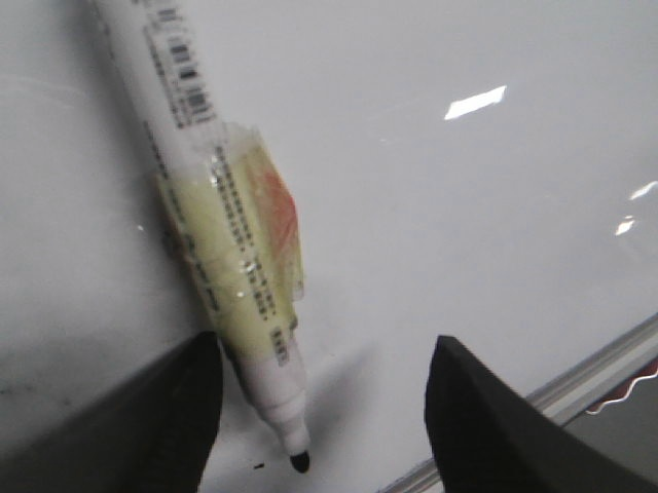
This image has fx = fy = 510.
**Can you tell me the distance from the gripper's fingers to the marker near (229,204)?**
Approximately 45 mm.

